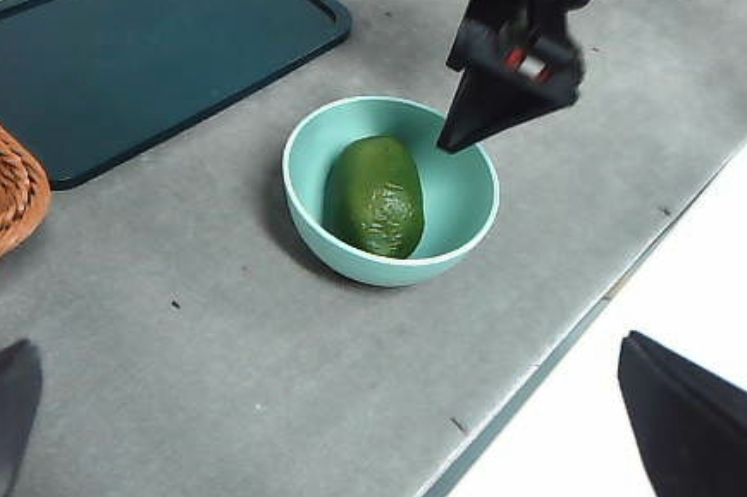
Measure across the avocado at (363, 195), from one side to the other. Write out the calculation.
Actual span ≈ 5.6 cm
Edge pixels: (325, 193), (421, 199)
Span in the image = sqrt((421 - 325)^2 + (199 - 193)^2) = 96 px
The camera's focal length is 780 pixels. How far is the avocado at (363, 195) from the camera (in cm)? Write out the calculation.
Distance from the camera = focal length * actual span / span in the image = 780 * 5.6 / 96 = 45.5 cm
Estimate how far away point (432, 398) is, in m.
0.408
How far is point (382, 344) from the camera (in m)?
0.425
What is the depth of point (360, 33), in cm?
59.6
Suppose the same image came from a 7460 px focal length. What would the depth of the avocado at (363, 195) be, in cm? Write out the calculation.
Distance from the camera = focal length * actual span / span in the image = 7460 * 5.6 / 96 = 435.2 cm
